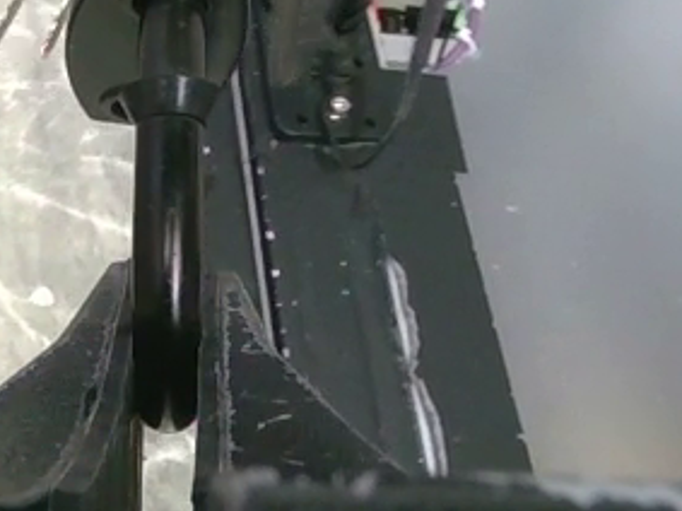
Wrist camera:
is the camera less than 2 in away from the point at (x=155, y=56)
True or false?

False.

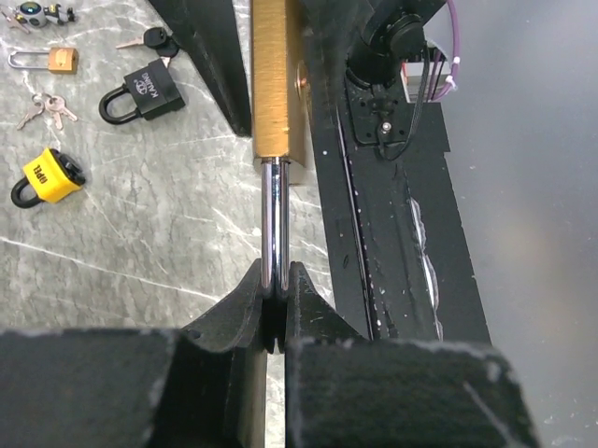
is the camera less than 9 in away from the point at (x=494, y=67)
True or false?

False.

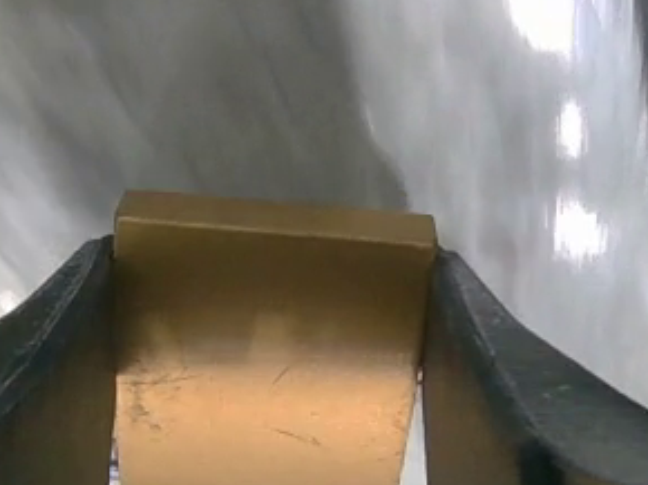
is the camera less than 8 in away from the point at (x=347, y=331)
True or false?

True.

